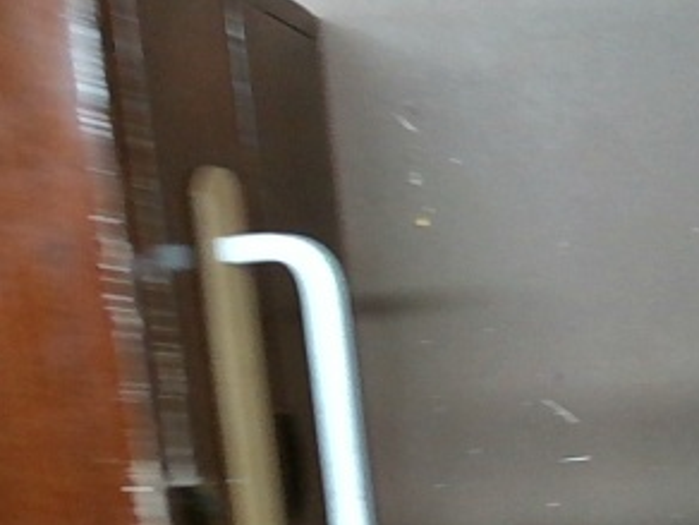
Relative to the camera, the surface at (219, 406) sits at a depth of 25.0 cm.
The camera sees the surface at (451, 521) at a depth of 41.7 cm.
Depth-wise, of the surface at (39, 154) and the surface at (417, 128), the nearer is the surface at (39, 154).
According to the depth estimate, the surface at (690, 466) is 39.2 cm from the camera.
